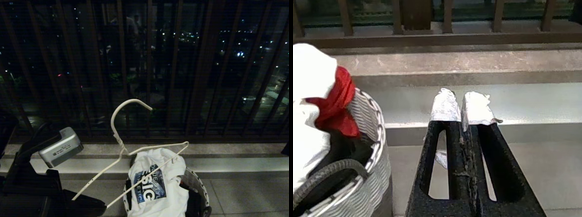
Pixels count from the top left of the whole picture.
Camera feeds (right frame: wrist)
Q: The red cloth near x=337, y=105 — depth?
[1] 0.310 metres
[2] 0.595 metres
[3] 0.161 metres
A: [2] 0.595 metres
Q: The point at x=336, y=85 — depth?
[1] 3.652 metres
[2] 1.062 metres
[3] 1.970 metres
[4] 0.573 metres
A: [4] 0.573 metres
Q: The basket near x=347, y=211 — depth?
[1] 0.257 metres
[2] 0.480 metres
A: [2] 0.480 metres
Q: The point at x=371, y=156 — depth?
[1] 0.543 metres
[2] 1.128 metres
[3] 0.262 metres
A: [1] 0.543 metres
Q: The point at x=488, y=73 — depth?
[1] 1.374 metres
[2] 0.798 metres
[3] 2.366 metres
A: [2] 0.798 metres
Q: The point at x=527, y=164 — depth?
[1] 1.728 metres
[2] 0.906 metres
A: [2] 0.906 metres
